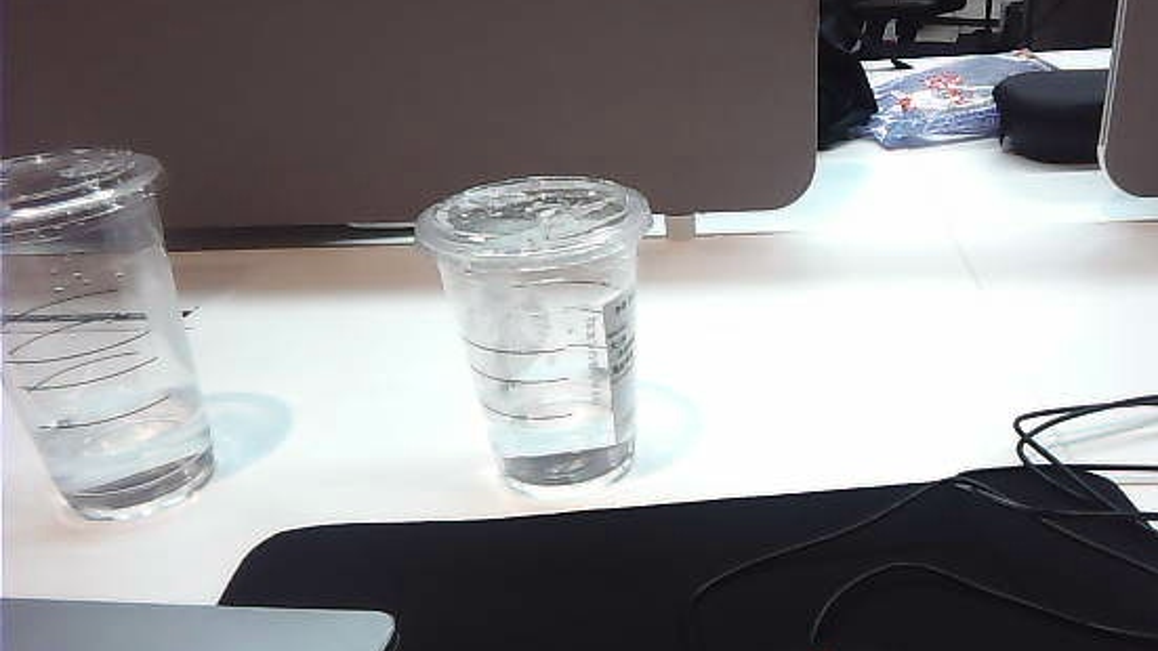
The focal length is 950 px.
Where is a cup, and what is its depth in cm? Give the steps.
Pixel: (99, 379)
Endpoints: (59, 154), (127, 515)
Span in the image = sqrt((127 - 59)**2 + (515 - 154)**2) = 367 px
Physical span ~ 15.7 cm
Distance = focal length * physical span / span in the image = 950 * 15.7 / 367 = 40.6 cm
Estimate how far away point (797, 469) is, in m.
0.434
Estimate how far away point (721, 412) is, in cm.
48.4
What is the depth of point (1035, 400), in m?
0.479
